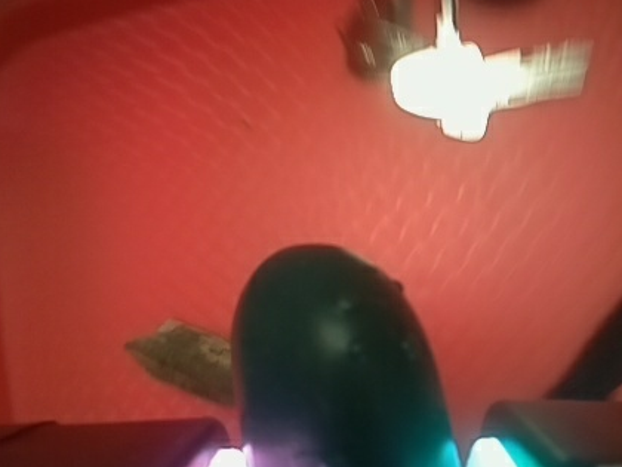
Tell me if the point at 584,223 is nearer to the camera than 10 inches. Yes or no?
Yes
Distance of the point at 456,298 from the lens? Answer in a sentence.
From where the picture was taken, the point at 456,298 is about 192 millimetres away.
